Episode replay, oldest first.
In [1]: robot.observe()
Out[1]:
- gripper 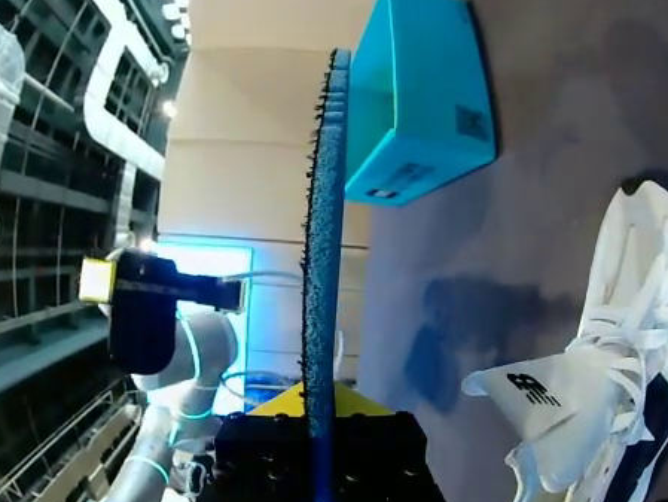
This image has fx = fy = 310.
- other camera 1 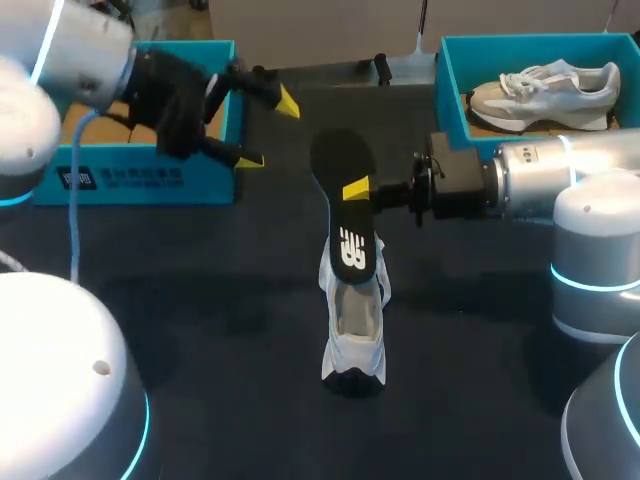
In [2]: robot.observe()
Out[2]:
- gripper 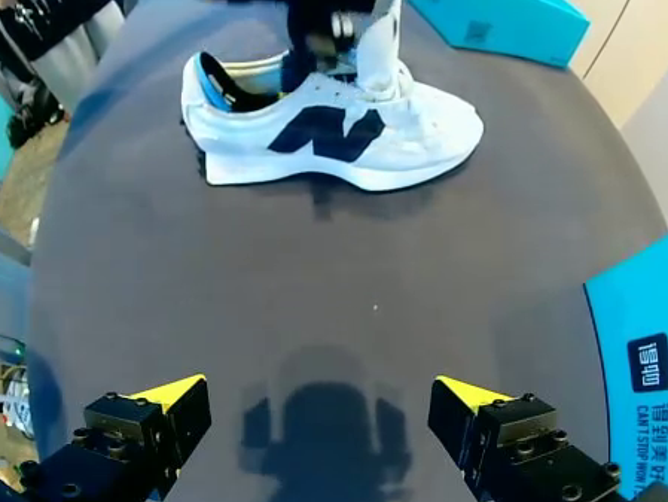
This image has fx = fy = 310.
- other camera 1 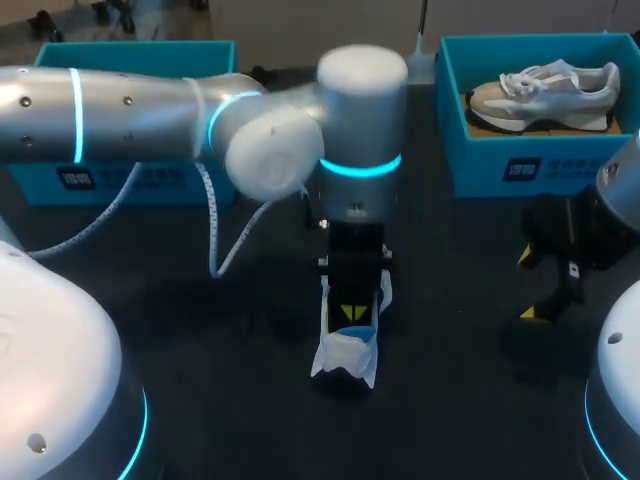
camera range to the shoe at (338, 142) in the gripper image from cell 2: 0.26 metres
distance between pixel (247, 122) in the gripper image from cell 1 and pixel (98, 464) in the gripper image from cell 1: 6.94 metres
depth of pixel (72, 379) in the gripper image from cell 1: 3.88 metres
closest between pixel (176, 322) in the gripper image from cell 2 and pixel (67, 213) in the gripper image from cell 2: pixel (176, 322) in the gripper image from cell 2
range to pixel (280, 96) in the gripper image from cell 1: 1.96 metres
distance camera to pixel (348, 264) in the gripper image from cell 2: 0.27 metres
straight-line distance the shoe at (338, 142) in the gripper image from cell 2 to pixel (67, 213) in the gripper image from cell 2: 0.34 metres
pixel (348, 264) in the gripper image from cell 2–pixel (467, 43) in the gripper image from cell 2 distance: 0.44 metres
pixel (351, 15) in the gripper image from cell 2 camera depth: 0.15 metres
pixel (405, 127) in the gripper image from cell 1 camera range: 0.32 metres
